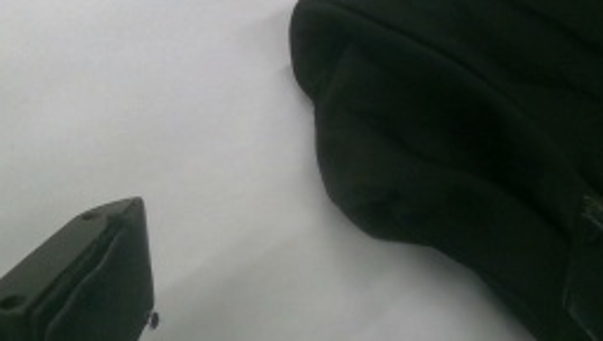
[INFO] point (493,268) z distance from camera: 12 cm
[INFO] distance between point (263,152) and point (493,268): 7 cm
[INFO] estimated depth of point (294,202): 14 cm
[INFO] measured depth of point (27,119): 14 cm
[INFO] point (441,297) camera range: 13 cm
[INFO] point (310,69) depth: 15 cm
[INFO] point (202,178) distance from lens: 14 cm
